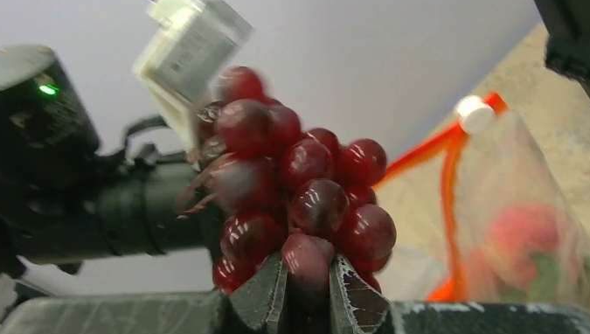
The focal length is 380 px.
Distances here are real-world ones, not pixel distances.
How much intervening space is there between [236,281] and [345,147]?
67mm

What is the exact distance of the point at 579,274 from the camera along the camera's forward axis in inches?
10.89

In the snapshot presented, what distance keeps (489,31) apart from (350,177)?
59.6 cm

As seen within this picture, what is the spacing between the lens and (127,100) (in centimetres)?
53.7

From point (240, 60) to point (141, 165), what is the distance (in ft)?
1.201

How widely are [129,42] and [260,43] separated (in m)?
0.174

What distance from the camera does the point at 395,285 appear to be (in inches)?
18.37

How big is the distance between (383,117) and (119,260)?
1.587 ft

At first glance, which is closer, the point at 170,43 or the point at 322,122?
the point at 170,43

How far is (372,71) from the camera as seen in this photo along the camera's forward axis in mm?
592

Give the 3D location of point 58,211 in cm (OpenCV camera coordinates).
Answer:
(-12.1, 2.3, 20.0)

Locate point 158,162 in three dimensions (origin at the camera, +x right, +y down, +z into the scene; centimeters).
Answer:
(-7.7, -0.3, 21.8)

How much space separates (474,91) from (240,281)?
0.602 metres

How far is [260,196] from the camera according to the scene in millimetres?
134

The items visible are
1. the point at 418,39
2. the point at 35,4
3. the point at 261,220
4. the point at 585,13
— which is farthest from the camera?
the point at 418,39

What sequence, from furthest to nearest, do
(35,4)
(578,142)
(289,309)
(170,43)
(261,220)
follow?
(35,4) → (578,142) → (170,43) → (261,220) → (289,309)

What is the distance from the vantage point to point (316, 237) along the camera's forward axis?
0.409 feet

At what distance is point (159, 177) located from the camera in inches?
8.22

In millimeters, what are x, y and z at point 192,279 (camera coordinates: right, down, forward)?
(-172, 190, 653)

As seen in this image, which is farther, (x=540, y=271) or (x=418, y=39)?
(x=418, y=39)

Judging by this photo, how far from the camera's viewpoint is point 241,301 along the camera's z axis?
87mm

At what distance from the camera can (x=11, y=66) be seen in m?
0.176

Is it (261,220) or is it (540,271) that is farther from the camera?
(540,271)
